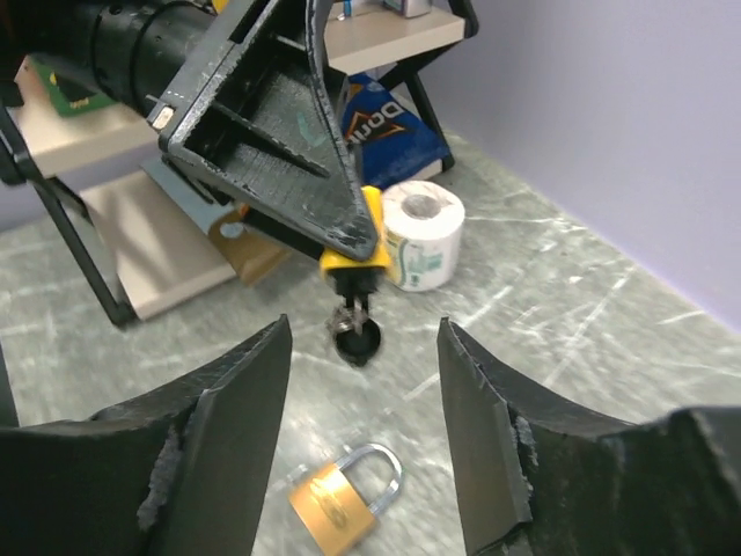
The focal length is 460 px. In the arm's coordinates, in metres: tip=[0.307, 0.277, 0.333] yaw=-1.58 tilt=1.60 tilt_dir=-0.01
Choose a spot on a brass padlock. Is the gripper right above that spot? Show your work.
Brass padlock: at (338, 518)
Going straight down, the gripper lands at: (367, 543)
Gap right in the image ≈ -0.025 m
Gap up in the image ≈ 0.015 m
Image right, in the arm's axes = (cos(yaw), sin(yaw)) = (cos(-1.58), sin(-1.58)) = (-0.009, -1.000)
Image up, in the arm's axes = (-sin(yaw), cos(yaw)) = (1.000, -0.009)
Move = gap right * image right + gap up * image up = -0.025 * (-0.009, -1.000) + 0.015 * (1.000, -0.009) = (0.015, 0.025) m
Goal = tip + move = (0.307, 0.277) + (0.015, 0.025) = (0.322, 0.302) m
Distance to move = sqrt(0.015^2 + 0.025^2) = 0.029 m
Lined up (within 0.02 m)? 0.029 >= 0.02, so no
